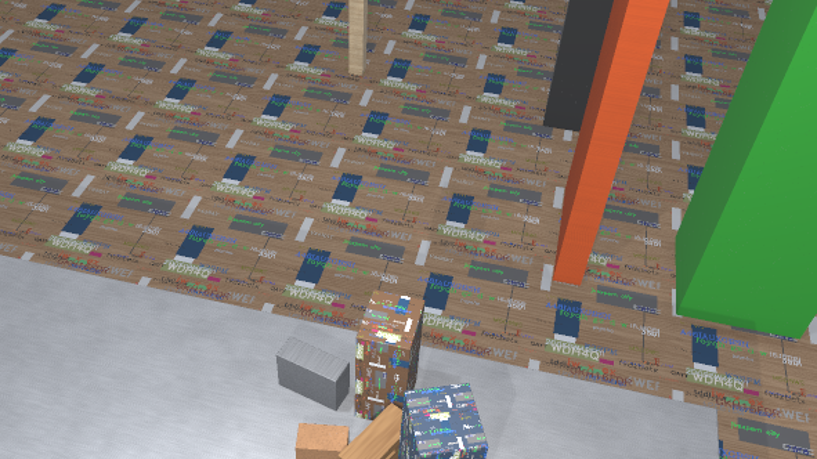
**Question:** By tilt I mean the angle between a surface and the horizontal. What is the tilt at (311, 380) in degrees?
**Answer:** 90

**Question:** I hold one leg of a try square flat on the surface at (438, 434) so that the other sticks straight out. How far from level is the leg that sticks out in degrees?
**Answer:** 90

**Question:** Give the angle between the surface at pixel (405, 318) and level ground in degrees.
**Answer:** 0

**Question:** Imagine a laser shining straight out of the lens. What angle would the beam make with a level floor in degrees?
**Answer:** 43

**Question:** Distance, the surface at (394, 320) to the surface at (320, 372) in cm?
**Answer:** 13

